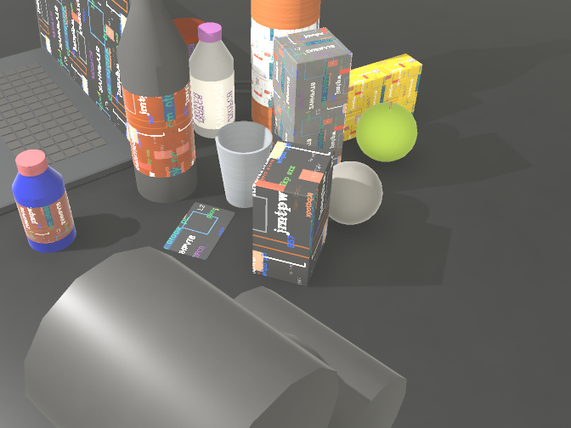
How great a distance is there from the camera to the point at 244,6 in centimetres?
122.2

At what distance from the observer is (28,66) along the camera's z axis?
1.02 metres

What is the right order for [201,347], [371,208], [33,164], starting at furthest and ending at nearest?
[371,208] > [33,164] > [201,347]

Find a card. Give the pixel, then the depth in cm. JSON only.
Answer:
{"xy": [200, 231], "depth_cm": 76.6}

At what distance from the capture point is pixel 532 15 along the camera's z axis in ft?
4.00

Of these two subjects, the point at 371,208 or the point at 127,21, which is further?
the point at 371,208

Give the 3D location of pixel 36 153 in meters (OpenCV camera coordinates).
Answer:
(-0.262, -0.064, 0.684)

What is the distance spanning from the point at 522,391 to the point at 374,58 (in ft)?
2.07

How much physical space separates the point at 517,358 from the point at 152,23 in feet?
1.61

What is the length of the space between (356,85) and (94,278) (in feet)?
2.01

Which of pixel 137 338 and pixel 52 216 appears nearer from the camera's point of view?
pixel 137 338

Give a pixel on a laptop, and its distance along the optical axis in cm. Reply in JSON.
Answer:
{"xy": [25, 111], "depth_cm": 92.0}

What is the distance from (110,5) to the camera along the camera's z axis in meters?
0.78

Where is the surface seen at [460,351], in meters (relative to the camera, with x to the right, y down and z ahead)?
(0.170, 0.135, 0.652)

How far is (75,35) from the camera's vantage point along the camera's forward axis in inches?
35.88

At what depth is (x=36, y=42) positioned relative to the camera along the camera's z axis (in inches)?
43.27

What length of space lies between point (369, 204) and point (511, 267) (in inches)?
6.75

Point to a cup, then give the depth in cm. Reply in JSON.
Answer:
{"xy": [242, 164], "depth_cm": 74.6}

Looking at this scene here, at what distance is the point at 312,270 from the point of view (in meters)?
0.72

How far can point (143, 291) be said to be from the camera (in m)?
0.30

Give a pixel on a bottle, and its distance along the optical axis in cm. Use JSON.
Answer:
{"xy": [42, 203], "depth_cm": 68.7}
